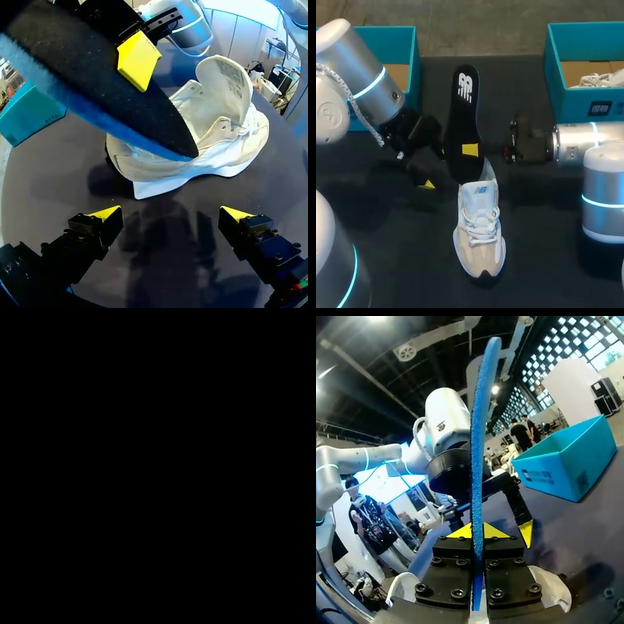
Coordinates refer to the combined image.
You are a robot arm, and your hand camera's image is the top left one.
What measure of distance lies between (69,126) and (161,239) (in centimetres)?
33.5

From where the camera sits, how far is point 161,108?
0.079 m

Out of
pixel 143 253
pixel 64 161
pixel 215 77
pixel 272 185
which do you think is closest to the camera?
pixel 215 77

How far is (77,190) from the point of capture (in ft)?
0.695

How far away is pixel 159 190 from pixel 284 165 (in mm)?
279

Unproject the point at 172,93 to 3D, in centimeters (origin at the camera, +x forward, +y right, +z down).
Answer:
(33.2, 4.6, -15.9)

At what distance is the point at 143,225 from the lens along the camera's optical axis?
0.577 feet

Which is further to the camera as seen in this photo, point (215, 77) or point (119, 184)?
point (119, 184)

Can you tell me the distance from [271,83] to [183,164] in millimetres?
2505

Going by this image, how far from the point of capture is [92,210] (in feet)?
0.628

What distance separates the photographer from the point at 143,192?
0.606 feet

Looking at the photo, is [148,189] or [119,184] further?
[119,184]

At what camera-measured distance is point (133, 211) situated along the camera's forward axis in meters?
0.188

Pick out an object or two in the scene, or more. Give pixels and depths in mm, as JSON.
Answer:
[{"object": "sneaker", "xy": [205, 144], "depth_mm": 128}]

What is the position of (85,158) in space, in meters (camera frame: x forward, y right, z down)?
(0.246, -0.136, 0.009)

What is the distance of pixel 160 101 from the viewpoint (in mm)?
84

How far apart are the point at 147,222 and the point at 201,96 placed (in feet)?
0.628

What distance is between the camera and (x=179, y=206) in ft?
0.610
